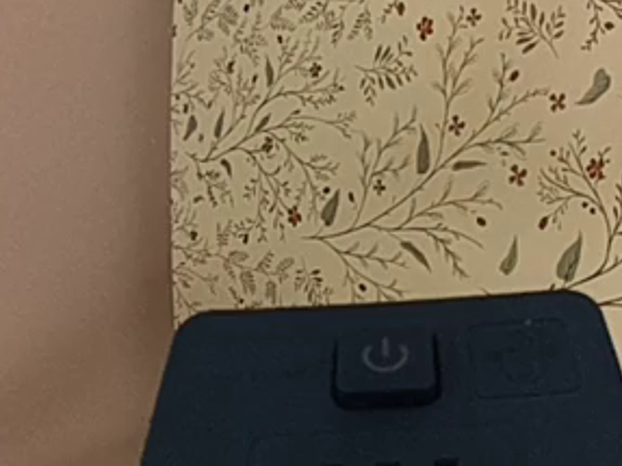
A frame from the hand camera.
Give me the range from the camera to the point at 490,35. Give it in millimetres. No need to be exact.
470 mm
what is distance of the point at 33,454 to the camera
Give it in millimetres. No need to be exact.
775 mm
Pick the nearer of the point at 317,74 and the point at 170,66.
the point at 317,74
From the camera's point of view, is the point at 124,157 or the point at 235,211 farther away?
the point at 124,157
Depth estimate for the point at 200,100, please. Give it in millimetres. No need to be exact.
771 mm
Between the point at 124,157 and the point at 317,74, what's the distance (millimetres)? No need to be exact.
321 mm
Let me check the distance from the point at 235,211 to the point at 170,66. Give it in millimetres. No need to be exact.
253 mm
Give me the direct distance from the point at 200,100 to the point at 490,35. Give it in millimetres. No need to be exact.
383 mm
